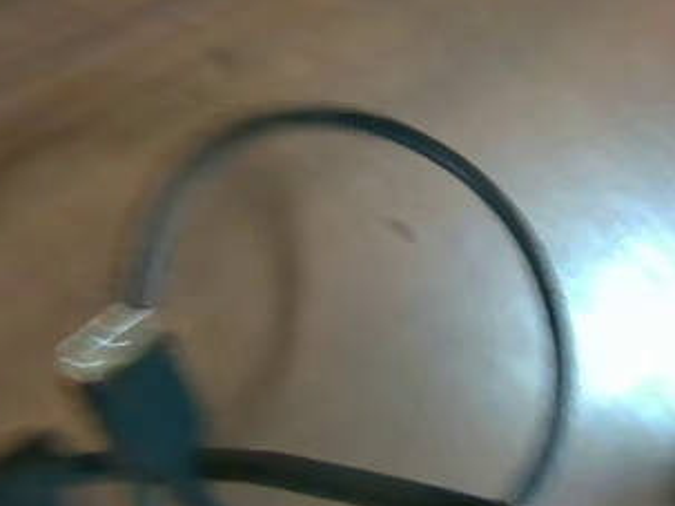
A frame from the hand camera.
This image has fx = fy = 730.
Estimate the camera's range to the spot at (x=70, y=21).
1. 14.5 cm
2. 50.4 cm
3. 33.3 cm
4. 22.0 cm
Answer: 4.
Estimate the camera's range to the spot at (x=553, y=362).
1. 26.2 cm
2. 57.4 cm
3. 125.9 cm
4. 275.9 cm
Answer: 1.
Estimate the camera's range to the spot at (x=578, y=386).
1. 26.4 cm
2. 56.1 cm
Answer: 1.
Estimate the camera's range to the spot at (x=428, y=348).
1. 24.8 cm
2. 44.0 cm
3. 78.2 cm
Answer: 1.
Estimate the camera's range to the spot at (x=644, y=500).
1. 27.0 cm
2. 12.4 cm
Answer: 1.
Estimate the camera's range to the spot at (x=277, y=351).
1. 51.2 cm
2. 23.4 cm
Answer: 2.
